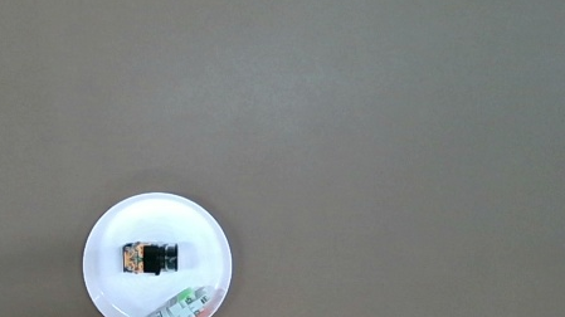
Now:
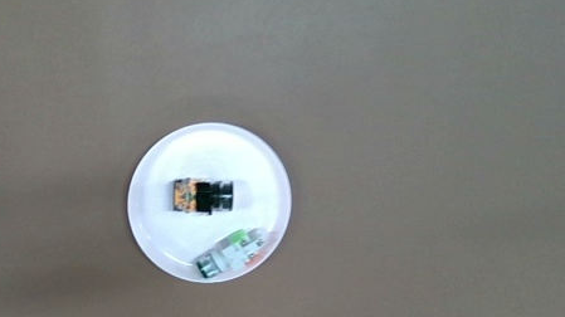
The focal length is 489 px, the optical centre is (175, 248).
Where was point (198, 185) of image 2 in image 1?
[144, 248]
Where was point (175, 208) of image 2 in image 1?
[125, 269]
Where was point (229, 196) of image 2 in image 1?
[174, 258]
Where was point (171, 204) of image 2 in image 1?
[122, 266]
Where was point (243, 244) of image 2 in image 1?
[188, 302]
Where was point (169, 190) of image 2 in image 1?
[120, 253]
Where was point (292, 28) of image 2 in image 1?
[224, 108]
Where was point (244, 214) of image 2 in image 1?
[192, 273]
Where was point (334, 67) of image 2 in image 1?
[264, 140]
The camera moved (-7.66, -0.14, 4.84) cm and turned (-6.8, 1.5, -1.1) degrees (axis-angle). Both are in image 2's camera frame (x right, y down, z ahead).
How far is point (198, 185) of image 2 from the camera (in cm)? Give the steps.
In image 1: (144, 248)
Lens distortion: small
With the camera's turn undone = (144, 248) rotated by (6.8, -1.5, 1.1) degrees = (131, 189)
Parallax in x = 131 - 198 = -67 px
Pixels from centre = 131 - 175 = -44 px
Depth = (focal length · move right - pixels from centre · move ahead) / parallax = (489 · (-7.66) - (-44) · 4.84) / (-67) = (-3745.74 - (-212.96)) / (-67) = -3532.78 / (-67) = 52.7 cm
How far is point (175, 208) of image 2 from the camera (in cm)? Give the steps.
In image 1: (125, 269)
Lens distortion: small
With the camera's turn undone = (125, 269) rotated by (6.8, -1.5, 1.1) degrees = (112, 210)
Parallax in x = 112 - 175 = -63 px
Pixels from centre = 112 - 175 = -63 px
Depth = (focal length · move right - pixels from centre · move ahead) / parallax = (489 · (-7.66) - (-63) · 4.84) / (-63) = (-3745.74 - (-304.92)) / (-63) = -3440.82 / (-63) = 54.6 cm
